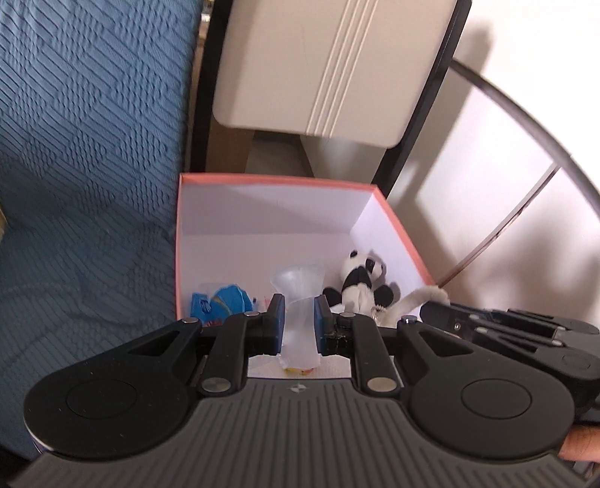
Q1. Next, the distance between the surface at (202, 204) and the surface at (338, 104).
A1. 23.2 cm.

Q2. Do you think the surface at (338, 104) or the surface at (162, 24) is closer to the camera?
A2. The surface at (162, 24).

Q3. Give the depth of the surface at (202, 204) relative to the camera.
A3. 37.3 cm.

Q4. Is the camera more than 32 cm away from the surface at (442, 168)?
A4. Yes.

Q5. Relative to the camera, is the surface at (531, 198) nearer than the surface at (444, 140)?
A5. Yes.

